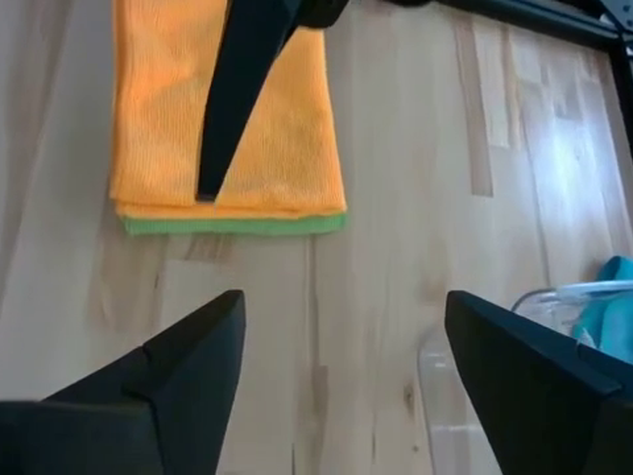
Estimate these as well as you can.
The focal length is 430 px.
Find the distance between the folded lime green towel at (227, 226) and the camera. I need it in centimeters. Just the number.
28.4
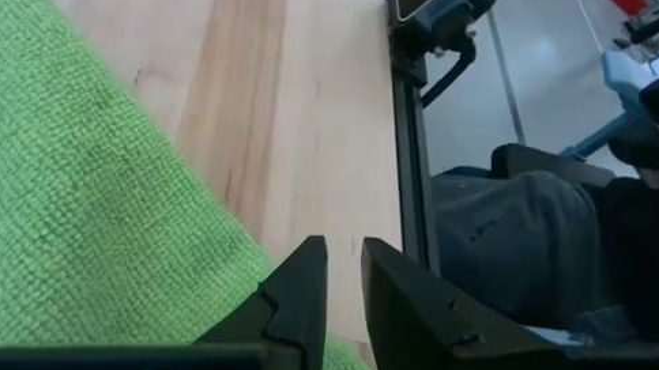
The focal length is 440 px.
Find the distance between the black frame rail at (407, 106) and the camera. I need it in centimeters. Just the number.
22.8
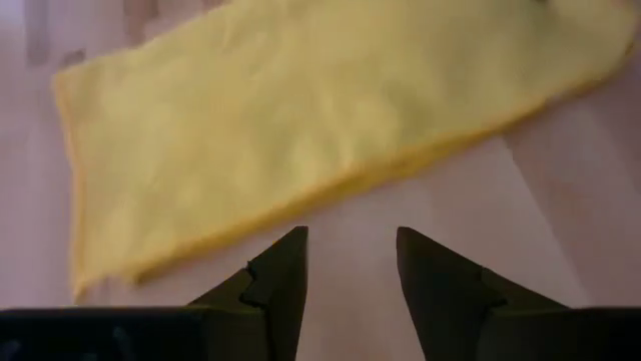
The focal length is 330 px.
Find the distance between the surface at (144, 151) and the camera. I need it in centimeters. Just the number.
19.0
